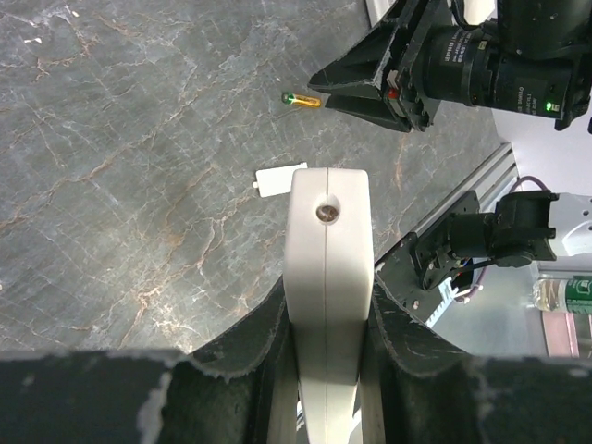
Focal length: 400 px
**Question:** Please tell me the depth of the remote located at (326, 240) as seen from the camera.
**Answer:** Depth: 9.1 cm.

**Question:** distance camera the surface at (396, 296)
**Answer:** I'd say 47.4 cm.

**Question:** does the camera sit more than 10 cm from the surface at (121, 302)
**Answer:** Yes.

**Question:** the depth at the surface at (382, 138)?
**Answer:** Looks like 48.1 cm.

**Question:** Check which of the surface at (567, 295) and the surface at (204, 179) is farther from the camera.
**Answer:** That would be the surface at (567, 295).

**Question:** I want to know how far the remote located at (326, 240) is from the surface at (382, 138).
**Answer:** About 41.6 cm, straight-line.

